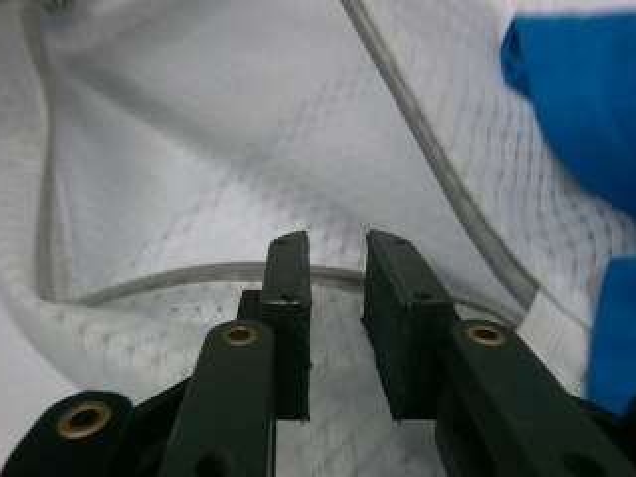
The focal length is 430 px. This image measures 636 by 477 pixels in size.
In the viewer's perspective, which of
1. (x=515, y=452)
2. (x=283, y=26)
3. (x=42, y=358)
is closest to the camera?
(x=515, y=452)

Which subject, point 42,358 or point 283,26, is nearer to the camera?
point 42,358

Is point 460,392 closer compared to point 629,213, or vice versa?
point 460,392

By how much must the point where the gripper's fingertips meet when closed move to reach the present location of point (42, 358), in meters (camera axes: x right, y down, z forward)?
(-0.079, 0.026, 0.000)

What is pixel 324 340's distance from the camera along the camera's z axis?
9.7 cm

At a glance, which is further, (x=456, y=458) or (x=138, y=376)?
(x=138, y=376)

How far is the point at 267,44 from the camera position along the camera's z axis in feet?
0.63

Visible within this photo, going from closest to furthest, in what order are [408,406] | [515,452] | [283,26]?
[515,452], [408,406], [283,26]

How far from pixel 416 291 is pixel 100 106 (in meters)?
0.16

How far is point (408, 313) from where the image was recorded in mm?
73

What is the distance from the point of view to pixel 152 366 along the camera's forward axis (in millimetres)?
92

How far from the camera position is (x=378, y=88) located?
0.17m

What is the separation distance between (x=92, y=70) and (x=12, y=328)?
118mm

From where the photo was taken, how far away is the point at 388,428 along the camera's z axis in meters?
0.09

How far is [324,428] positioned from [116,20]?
8.00 inches

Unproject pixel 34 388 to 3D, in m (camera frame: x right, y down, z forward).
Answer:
(-0.075, 0.040, 0.110)

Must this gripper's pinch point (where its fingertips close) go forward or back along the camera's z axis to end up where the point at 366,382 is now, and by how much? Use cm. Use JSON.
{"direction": "back", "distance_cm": 2.2}

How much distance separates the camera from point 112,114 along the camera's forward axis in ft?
0.57

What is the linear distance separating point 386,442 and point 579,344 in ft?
0.14

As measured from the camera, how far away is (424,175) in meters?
0.15

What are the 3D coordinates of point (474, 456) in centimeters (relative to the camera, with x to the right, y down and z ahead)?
(2.3, 3.2, 6.3)

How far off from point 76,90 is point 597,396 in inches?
8.21

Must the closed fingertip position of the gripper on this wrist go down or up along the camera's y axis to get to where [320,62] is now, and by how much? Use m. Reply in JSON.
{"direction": "up", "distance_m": 0.082}

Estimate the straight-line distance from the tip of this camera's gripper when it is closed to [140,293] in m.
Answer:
0.05

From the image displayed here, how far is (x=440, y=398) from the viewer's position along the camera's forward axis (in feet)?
0.24

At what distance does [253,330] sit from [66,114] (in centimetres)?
16.0

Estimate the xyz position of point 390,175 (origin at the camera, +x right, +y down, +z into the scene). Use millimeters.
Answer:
(25, -21, 149)
